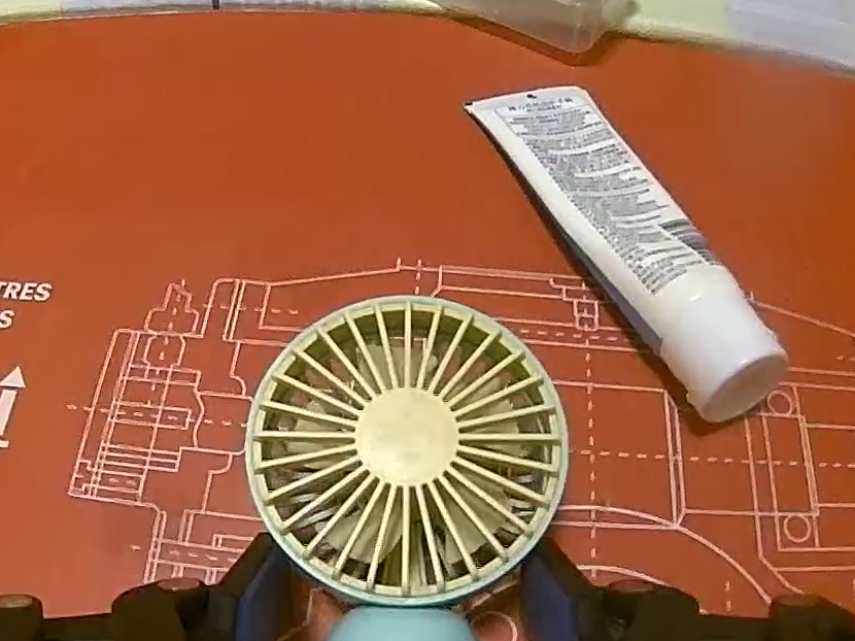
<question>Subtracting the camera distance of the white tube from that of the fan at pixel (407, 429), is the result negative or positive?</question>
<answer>Negative</answer>
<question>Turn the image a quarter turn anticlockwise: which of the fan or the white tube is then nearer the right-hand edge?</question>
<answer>The fan</answer>
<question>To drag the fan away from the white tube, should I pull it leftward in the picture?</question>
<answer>Yes</answer>
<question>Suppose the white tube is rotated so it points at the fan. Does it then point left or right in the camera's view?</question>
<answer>Left</answer>
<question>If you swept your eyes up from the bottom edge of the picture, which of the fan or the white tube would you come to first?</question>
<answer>The fan</answer>
